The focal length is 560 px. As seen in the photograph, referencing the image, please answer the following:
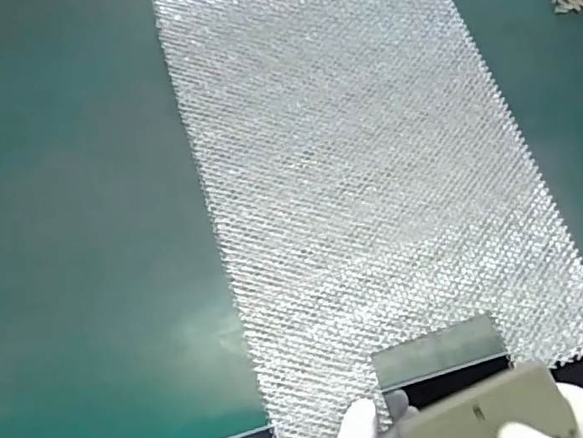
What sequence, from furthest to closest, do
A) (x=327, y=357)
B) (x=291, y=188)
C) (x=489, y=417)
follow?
(x=291, y=188) → (x=327, y=357) → (x=489, y=417)

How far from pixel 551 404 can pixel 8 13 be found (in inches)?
21.13

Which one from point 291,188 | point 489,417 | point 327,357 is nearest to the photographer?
point 489,417

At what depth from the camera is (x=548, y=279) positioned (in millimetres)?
318

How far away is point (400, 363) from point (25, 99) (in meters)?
0.402

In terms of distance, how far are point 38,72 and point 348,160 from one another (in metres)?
0.326

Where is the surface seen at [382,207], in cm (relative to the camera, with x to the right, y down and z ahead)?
(5.9, -0.7, 34.8)

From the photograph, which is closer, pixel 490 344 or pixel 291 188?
pixel 490 344

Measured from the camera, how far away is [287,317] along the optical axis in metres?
0.334

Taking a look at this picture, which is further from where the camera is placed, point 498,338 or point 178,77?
point 178,77

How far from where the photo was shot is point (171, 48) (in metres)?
0.400

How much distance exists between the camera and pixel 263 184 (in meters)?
0.364

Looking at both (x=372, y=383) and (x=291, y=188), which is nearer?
(x=372, y=383)

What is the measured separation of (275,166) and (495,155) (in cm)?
14.2

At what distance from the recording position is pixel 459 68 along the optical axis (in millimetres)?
367

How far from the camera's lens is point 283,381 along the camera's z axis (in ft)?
1.061

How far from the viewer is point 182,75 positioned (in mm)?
392

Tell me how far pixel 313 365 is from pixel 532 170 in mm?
179

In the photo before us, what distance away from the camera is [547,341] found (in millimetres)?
307

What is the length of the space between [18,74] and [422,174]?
0.376m

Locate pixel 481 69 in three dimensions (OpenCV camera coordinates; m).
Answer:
(0.130, -0.101, 0.364)

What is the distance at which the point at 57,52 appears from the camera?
21.58 inches

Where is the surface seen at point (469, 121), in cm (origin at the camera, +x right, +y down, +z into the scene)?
(11.9, -6.4, 35.7)
